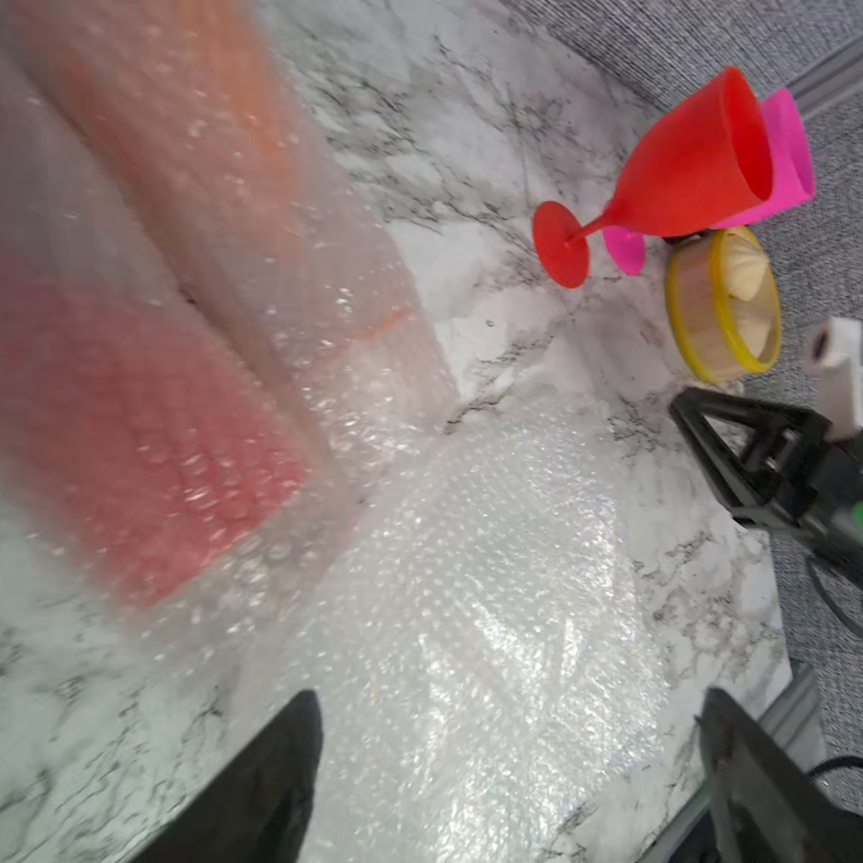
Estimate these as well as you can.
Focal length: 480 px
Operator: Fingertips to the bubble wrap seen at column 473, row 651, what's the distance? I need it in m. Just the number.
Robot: 0.226
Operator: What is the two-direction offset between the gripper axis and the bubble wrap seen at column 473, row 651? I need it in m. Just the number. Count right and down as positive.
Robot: [-0.017, 0.164]
